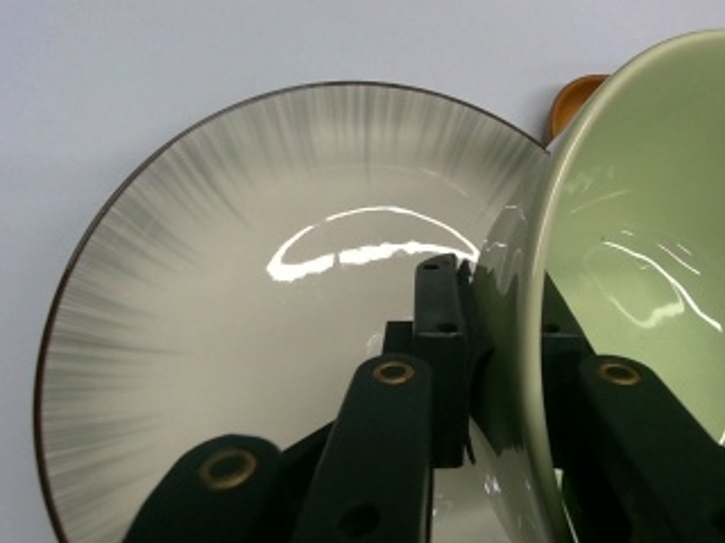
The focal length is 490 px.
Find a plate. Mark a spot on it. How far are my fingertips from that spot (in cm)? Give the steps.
Where the fingertips would meet: pixel (470, 304), depth ≈ 11.4 cm
Plate: pixel (239, 279), depth ≈ 15.9 cm
Forward = object depth − fingertip depth = 15.9 − 11.4 = 4.5 cm
Right of the fingertips ≈ -7.1 cm
Down from the fingertips ≈ -0.5 cm
Total distance = √(forward² + right² + down²) = √(4.5² + (-7.1)² + (-0.5)²) = 8.4 cm
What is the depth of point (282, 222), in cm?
16.7
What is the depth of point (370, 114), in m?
0.171
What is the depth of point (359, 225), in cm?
17.6
